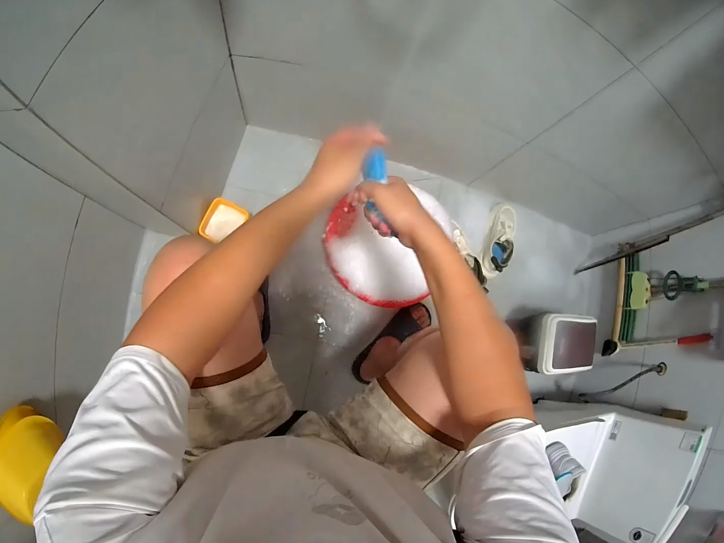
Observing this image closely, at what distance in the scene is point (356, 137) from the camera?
0.407m

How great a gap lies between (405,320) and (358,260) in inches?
8.67

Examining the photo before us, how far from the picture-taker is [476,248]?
3.352 ft

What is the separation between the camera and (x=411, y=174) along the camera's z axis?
1032 millimetres

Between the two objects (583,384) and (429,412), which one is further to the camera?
(583,384)

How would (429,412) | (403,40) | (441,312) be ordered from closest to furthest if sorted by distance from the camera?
(441,312) → (429,412) → (403,40)

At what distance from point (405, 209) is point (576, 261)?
1073 millimetres

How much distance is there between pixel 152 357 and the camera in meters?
0.247

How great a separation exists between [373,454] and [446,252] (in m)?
0.336

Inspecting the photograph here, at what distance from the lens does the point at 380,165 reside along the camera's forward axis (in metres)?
0.429

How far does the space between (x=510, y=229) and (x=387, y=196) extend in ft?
2.278

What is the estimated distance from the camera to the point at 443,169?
3.280 ft

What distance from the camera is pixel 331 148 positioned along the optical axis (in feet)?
1.276

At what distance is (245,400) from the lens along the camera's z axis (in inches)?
16.27

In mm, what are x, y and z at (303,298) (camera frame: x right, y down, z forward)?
(-169, 81, 903)

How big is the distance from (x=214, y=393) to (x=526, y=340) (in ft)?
2.833

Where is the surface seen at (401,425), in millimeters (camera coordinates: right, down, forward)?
(62, 237, 441)

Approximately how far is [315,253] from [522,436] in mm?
762

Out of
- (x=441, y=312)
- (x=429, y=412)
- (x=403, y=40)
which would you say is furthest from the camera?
(x=403, y=40)

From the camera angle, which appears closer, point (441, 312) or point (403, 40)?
point (441, 312)

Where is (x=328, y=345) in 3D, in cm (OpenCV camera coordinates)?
(-9.7, 21.5, 89.0)

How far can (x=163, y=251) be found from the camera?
38.2cm
